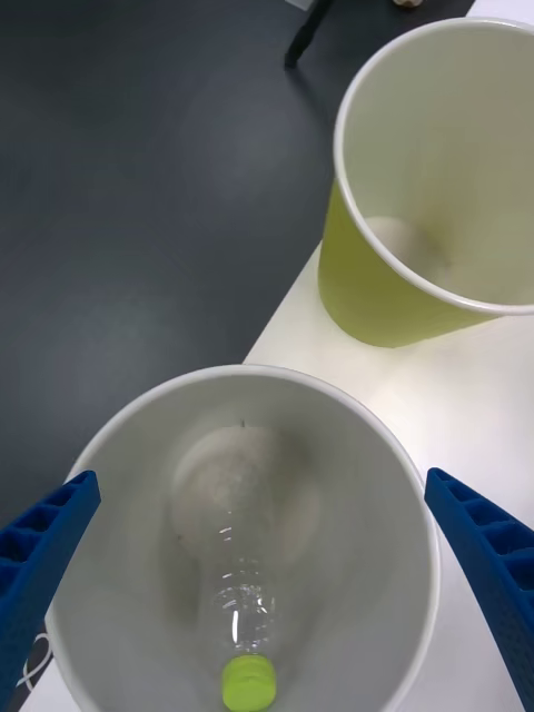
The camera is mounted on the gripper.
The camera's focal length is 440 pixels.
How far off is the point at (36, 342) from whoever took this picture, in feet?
4.0
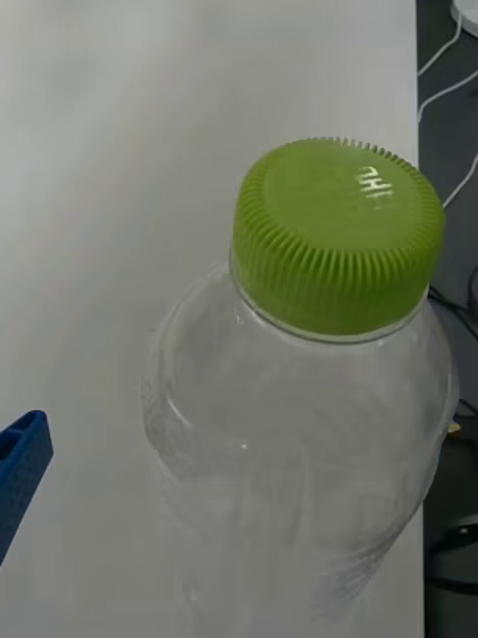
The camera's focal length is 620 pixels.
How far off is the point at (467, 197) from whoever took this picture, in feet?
5.0
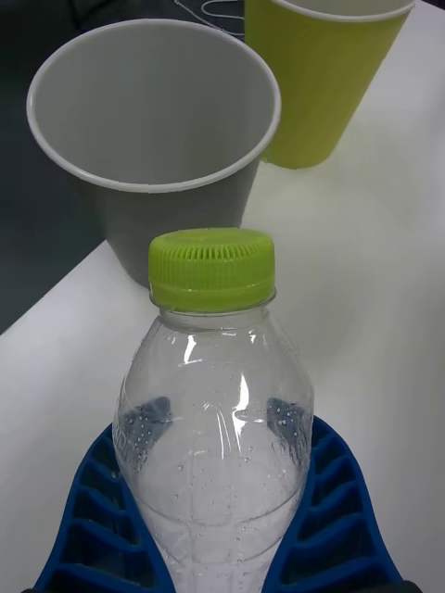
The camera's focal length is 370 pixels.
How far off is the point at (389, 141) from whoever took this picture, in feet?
2.0
